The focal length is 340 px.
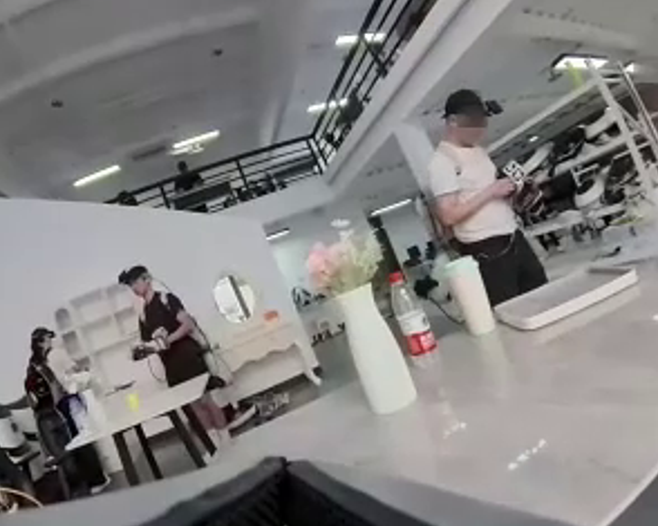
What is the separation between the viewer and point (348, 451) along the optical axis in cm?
49.6

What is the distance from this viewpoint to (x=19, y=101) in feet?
14.531

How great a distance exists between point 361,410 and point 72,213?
4184mm

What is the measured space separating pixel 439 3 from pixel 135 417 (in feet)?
12.346

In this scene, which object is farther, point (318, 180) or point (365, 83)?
point (318, 180)

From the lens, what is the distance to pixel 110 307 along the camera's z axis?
3.277 meters

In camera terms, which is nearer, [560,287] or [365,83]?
[560,287]

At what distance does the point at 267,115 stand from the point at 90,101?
402.9 centimetres

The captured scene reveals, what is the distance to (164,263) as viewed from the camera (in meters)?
3.592

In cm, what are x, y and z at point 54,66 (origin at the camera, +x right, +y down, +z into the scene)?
(-459.2, -358.6, 435.6)

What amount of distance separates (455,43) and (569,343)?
3.130m

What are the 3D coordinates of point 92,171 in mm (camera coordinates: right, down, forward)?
(-5929, -2484, 7314)

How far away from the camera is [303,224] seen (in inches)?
272.65

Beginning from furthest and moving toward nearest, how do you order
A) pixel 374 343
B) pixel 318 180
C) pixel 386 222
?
pixel 386 222 → pixel 318 180 → pixel 374 343

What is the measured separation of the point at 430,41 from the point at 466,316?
3.081 meters

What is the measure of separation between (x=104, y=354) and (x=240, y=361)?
1567 mm

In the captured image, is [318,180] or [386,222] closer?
[318,180]

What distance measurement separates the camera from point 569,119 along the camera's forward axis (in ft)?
9.041

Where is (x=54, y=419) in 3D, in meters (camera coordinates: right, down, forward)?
(-2.307, 1.314, 2.128)

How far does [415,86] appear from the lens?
3.439 meters

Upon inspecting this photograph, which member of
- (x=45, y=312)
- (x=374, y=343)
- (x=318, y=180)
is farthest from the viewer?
(x=318, y=180)

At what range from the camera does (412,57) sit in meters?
3.177

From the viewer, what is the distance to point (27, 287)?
303.6cm
